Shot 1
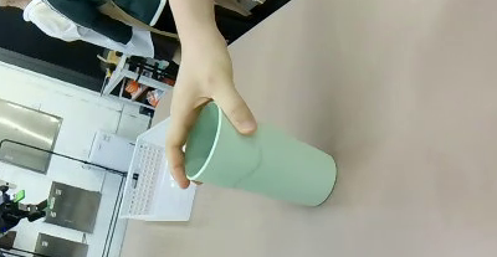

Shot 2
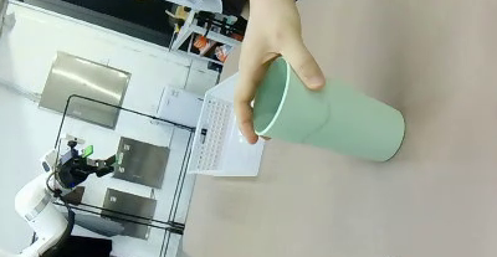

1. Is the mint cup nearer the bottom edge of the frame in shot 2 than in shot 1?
No
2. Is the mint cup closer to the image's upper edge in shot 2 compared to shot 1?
Yes
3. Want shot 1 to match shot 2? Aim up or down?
Down
